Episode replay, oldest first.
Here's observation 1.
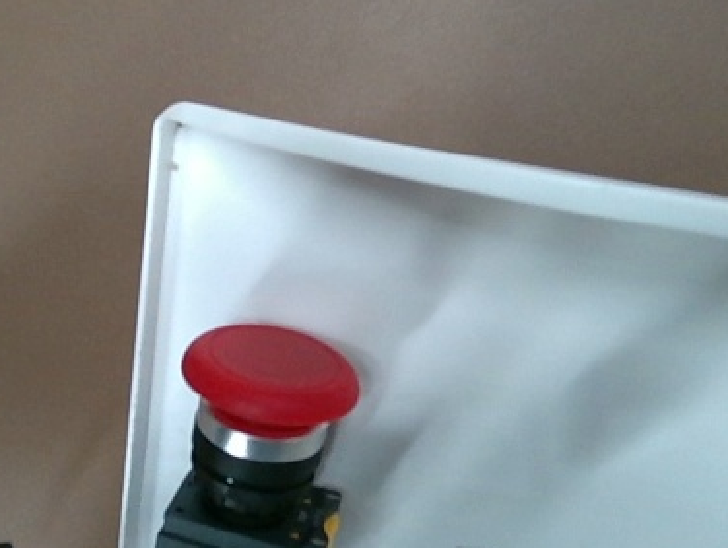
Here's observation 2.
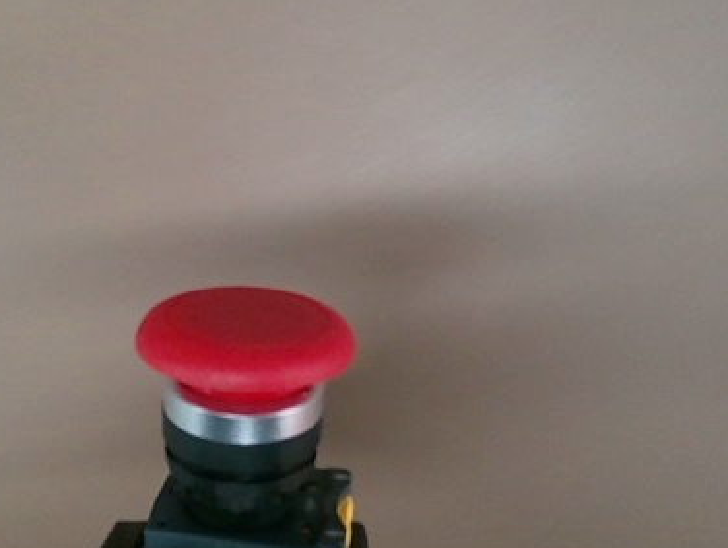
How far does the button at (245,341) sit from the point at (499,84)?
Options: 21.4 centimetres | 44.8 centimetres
21.4 centimetres
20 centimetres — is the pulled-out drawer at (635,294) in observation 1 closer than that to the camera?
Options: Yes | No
Yes
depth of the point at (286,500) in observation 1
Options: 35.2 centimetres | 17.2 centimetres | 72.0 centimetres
17.2 centimetres
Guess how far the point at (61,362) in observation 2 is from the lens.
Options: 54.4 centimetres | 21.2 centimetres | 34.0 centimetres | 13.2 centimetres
34.0 centimetres
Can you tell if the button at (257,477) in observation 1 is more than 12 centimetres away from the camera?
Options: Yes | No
Yes
